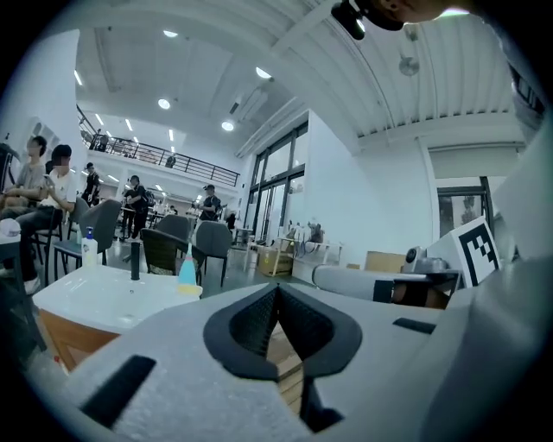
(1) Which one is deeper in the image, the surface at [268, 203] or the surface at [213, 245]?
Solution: The surface at [268, 203] is further away.
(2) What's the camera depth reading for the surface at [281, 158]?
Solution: Maybe 4.51 m.
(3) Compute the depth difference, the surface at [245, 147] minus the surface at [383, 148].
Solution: About 4.07 m.
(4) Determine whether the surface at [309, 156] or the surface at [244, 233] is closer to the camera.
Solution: The surface at [309, 156] sits closer.
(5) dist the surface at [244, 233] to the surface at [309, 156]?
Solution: The distance is about 3.56 m.
